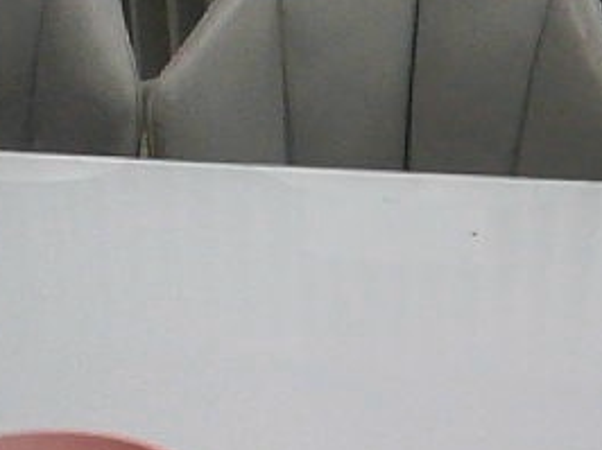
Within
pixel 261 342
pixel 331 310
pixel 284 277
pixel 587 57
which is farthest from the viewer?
pixel 587 57

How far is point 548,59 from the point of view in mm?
1091

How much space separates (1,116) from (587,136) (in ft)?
1.98

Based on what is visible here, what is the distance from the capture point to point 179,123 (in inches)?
43.27

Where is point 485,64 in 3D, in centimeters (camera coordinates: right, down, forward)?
(18.9, -16.5, 113.6)

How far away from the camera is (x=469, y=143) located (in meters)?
1.15

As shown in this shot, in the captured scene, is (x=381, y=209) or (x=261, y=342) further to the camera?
(x=381, y=209)

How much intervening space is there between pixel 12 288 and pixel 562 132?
592mm

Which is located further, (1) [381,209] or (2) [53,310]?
(1) [381,209]

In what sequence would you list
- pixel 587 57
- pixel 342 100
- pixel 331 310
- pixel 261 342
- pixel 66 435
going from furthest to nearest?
pixel 342 100
pixel 587 57
pixel 331 310
pixel 261 342
pixel 66 435

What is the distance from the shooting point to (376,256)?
2.369 feet

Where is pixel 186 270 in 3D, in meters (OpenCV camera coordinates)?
(-0.070, 0.028, 0.698)

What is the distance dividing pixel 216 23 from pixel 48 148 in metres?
0.21

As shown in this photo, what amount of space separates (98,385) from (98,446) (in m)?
0.16

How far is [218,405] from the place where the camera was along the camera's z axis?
541mm

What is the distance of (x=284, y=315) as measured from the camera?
2.091 feet

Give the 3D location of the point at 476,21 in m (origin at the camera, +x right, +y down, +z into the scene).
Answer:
(0.180, -0.209, 1.141)

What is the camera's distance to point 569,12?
3.560ft

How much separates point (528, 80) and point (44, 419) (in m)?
0.71

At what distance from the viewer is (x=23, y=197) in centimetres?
82.2

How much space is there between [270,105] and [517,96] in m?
0.25

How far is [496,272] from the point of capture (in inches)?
27.31

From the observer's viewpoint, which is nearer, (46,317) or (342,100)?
(46,317)
